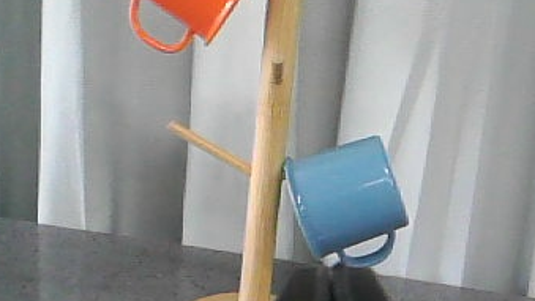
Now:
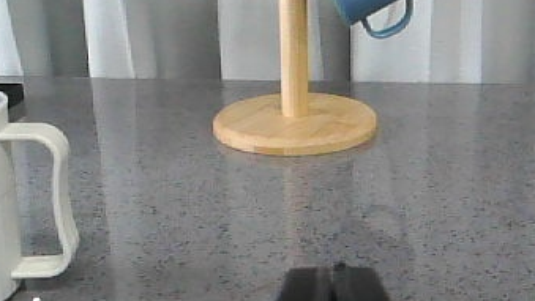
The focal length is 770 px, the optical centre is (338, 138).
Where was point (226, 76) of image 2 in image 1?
[187, 241]
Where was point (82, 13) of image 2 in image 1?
[38, 153]
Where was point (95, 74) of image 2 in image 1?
[43, 222]
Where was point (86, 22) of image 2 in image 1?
[39, 167]
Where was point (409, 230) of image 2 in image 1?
out of view
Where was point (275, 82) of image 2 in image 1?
[238, 261]
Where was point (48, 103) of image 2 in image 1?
out of view
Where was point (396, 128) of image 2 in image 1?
out of view
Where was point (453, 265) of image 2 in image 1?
out of view
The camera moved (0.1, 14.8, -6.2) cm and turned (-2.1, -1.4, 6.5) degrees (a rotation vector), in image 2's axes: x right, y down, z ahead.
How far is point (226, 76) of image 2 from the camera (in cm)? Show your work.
Same point in image 1: (187, 241)
Lens distortion: small
Corrected for the turn = (187, 241) rotated by (2.1, 1.4, -6.5) degrees = (218, 227)
Disparity in y = 227 - 76 = 151 px
Pixels from centre = 227 - 138 = 89 px
Depth = (focal length · move down - pixels from centre · move ahead) / disparity = (770 · 14.8 - 89 · (-6.2)) / 151 = (11396 - (-551.8)) / 151 = 11947.8 / 151 = 79.1 cm
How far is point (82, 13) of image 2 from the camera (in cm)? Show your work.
Same point in image 1: (38, 153)
Lens distortion: small
Corrected for the turn = (38, 153) rotated by (2.1, 1.4, -6.5) degrees = (62, 157)
Disparity in y = 157 - 13 = 144 px
Pixels from centre = 157 - 138 = 19 px
Depth = (focal length · move down - pixels from centre · move ahead) / disparity = (770 · 14.8 - 19 · (-6.2)) / 144 = (11396 - (-117.8)) / 144 = 11513.8 / 144 = 80.0 cm
